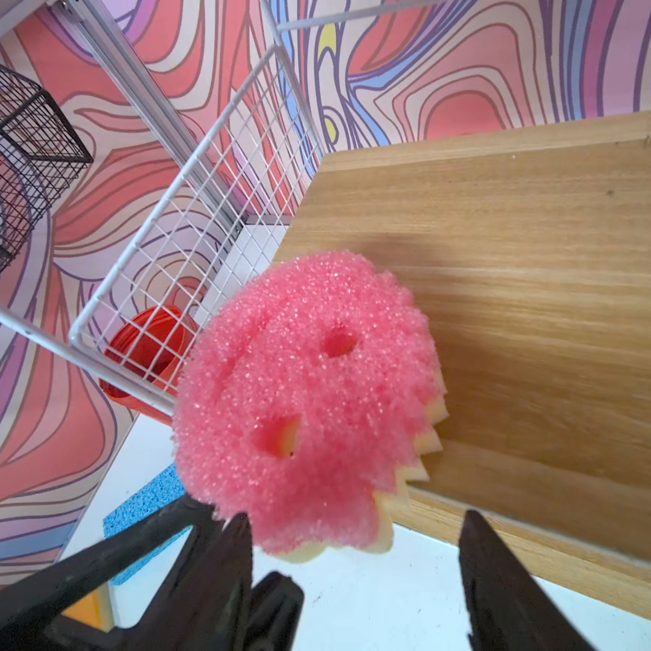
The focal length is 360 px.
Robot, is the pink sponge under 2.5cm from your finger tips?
Nope.

